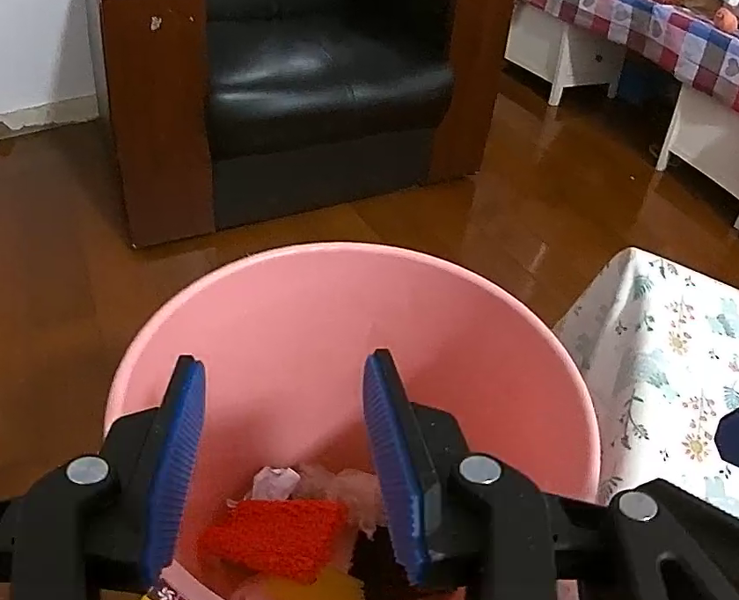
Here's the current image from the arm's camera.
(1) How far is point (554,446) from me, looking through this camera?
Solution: It's roughly 25.1 centimetres from the lens.
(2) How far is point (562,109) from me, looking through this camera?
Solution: It's roughly 189.7 centimetres from the lens.
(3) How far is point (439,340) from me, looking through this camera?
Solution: It's roughly 32.9 centimetres from the lens.
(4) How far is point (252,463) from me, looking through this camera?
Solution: It's roughly 38.7 centimetres from the lens.
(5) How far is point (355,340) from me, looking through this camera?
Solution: It's roughly 34.6 centimetres from the lens.
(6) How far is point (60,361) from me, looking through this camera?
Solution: It's roughly 81.0 centimetres from the lens.
